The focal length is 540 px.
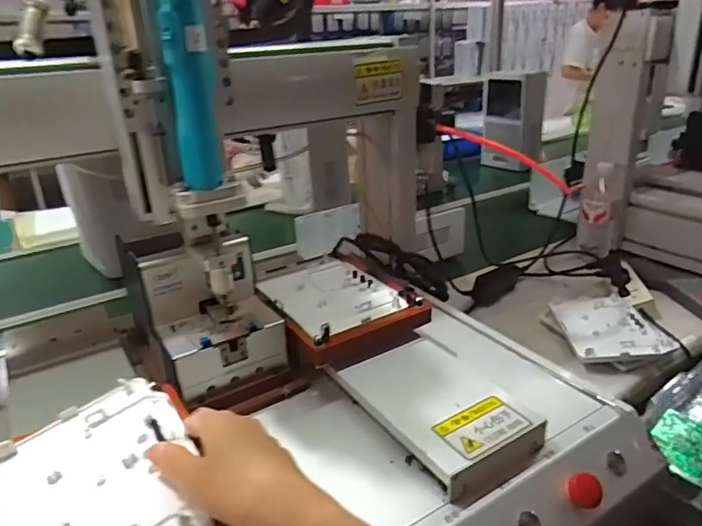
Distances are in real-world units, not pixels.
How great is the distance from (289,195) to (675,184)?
0.997 meters

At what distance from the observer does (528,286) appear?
3.564ft

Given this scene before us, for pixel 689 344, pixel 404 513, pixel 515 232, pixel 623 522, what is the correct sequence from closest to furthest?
pixel 404 513
pixel 623 522
pixel 689 344
pixel 515 232

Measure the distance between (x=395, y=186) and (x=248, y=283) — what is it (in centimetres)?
28.6

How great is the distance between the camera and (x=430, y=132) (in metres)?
0.787

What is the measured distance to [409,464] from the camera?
0.492 meters

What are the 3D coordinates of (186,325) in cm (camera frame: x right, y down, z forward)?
(-17.7, 6.8, 57.7)

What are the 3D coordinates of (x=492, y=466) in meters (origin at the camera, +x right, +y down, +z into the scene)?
(0.122, 0.176, 0.464)

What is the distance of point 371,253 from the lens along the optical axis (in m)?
0.848

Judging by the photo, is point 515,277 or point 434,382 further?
point 515,277

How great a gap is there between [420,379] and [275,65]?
16.03 inches

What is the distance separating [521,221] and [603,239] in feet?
1.204

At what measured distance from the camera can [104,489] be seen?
1.248 feet

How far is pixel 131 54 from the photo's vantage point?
44.0 cm

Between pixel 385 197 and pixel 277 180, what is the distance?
2.829 feet

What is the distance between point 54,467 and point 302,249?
0.837m

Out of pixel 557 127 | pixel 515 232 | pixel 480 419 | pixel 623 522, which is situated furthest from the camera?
pixel 557 127

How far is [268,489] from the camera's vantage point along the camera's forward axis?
12.16 inches

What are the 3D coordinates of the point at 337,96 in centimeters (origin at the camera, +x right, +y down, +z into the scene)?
(-1.7, -21.1, 67.8)

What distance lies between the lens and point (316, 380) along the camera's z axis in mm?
605

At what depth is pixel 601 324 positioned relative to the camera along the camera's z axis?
87.2cm

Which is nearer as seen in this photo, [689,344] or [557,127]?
[689,344]
